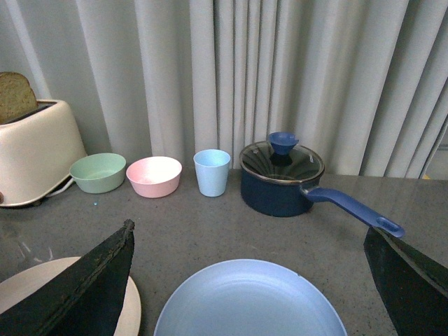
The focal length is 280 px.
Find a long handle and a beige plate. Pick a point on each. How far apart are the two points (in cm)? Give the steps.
Long handle: pixel (316, 194), depth ≈ 47.4 cm
Beige plate: pixel (17, 287), depth ≈ 37.4 cm
Gap across the image ≈ 45.2 cm
Depth gap = 47.4 - 37.4 = 10.0 cm
Straight-line distance = sqrt(gap across the image^2 + depth gap^2) = sqrt(45.2^2 + 10.0^2) = 46.3 cm
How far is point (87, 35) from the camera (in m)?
0.537
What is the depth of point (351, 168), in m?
0.684
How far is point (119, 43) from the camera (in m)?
0.579
